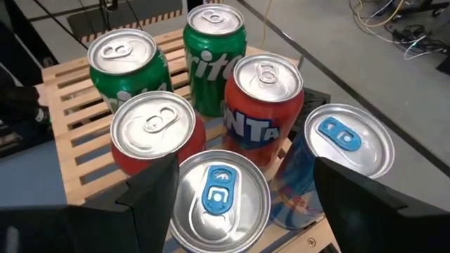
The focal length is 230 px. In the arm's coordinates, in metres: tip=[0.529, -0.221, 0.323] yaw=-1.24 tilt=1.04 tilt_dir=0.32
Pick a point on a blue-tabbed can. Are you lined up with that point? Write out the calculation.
Blue-tabbed can: pixel (219, 197)
Where the gripper would land if lowered straight down: (247, 176)
Offset right in the picture ≈ -0.013 m
Offset up in the picture ≈ -0.011 m
Picture right, in the arm's axes = (cos(yaw), sin(yaw)) = (cos(-1.24), sin(-1.24)) = (0.325, -0.946)
Picture up, in the arm's axes = (-sin(yaw), cos(yaw)) = (0.946, 0.325)
Move = offset right × picture right + offset up × picture up = -0.013 × (0.325, -0.946) + (-0.011) × (0.946, 0.325) = (-0.015, 0.009) m
New position = tip + move = (0.529, -0.221) + (-0.015, 0.009) = (0.514, -0.212) m
Distance to move = √((-0.015)² + 0.009²) = 0.017 m
Lined up (within 0.02 m)? 0.017 < 0.02, so yes
